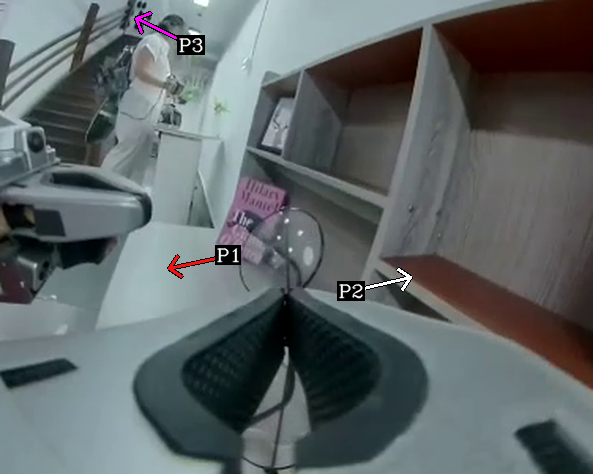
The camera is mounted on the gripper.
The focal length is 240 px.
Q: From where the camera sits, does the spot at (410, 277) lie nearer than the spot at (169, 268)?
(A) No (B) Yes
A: B
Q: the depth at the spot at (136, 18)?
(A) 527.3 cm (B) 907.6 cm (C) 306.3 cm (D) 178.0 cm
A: C
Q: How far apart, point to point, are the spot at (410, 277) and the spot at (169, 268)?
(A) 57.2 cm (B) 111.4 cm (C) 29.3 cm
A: A
